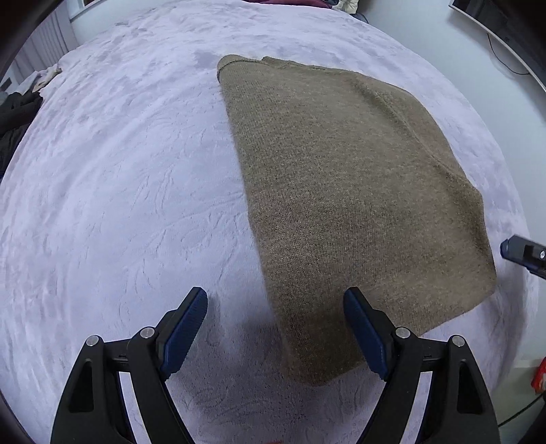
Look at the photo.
<question>Distance of the olive knitted sweater @ x=341, y=188 relative to the spot at pixel x=249, y=151 in centimetres? Answer None if you can't see it.</question>
<answer>7.2 cm</answer>
<question>How far off is the lilac fuzzy bedspread @ x=119, y=170 from whoever took this picture in centimetres? Answer None if you can't see it.</question>
<answer>17.4 cm</answer>
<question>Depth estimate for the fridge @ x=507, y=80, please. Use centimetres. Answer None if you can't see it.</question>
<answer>None</answer>
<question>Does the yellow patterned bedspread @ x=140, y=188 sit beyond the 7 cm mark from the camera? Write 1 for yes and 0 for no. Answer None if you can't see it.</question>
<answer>None</answer>
<question>From the camera's point of view, is the spot at pixel x=258, y=154 more than 9 cm away? Write 1 for yes and 0 for no.</question>
<answer>1</answer>
<question>Does the spot at pixel x=192, y=155 lie beyond 10 cm of the camera? Write 1 for yes and 0 for no.</question>
<answer>1</answer>
